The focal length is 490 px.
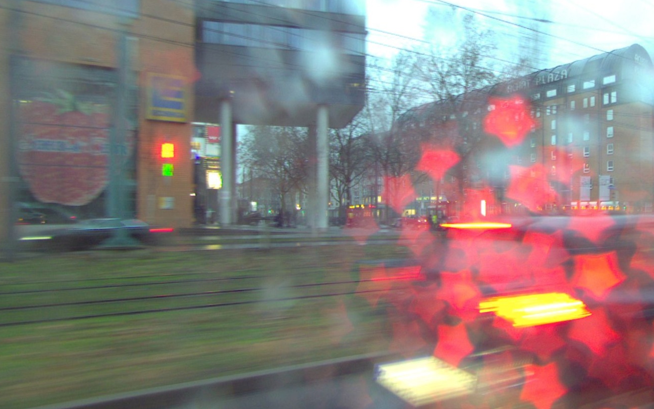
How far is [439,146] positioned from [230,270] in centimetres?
3090

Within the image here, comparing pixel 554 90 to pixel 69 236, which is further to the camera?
pixel 69 236

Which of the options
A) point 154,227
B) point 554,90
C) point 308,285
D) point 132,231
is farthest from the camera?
point 154,227

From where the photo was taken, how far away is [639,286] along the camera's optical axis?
270cm

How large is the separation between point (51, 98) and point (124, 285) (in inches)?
1025

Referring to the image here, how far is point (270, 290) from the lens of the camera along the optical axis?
33.2 ft

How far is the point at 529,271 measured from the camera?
2555 millimetres

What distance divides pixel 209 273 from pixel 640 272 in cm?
1092

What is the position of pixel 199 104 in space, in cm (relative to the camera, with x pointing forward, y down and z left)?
(4315, -804, 1046)

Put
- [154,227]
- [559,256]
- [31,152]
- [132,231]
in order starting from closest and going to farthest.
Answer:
[559,256]
[132,231]
[154,227]
[31,152]

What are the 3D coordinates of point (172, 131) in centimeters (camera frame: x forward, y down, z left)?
(3486, -468, 1023)

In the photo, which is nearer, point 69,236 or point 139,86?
point 69,236

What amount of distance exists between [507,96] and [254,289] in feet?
20.0

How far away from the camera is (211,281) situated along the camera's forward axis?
11586 mm

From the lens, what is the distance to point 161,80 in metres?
34.4

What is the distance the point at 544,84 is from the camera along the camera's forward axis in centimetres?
721

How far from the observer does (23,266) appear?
47.2 feet

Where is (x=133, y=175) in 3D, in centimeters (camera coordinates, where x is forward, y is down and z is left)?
(3431, -184, 1246)

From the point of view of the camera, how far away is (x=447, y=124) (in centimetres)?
4023

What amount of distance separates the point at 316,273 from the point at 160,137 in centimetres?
2522

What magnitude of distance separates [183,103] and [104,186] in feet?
23.4

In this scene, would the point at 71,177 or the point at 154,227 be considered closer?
the point at 154,227

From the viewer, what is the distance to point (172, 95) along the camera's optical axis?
3464 centimetres
